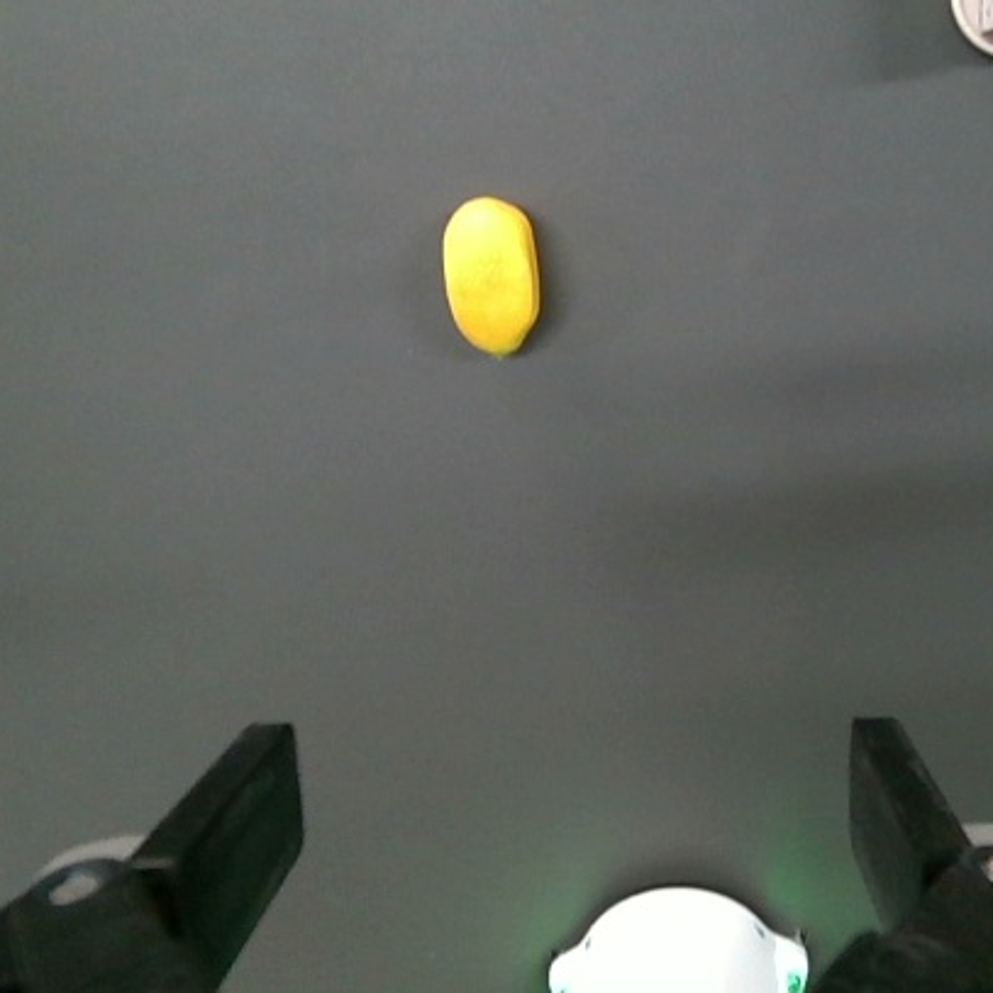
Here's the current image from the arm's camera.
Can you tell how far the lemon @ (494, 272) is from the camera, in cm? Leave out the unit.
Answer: 50.1
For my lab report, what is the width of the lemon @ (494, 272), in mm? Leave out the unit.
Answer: 54
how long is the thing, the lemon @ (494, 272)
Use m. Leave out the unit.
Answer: 0.085
